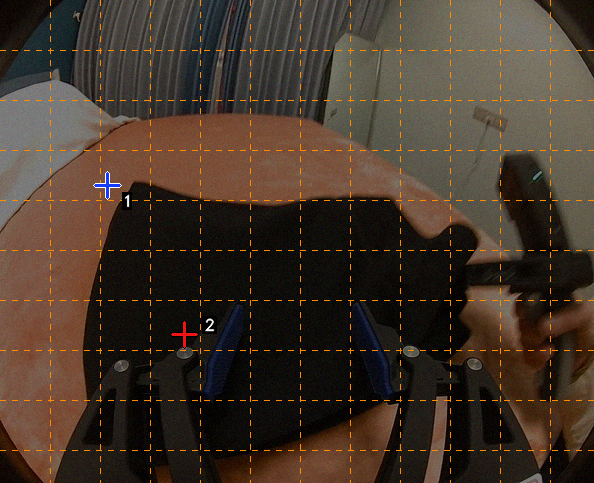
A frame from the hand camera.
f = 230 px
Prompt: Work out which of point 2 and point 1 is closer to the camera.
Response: Point 2

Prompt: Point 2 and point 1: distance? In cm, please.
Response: 40.6 cm

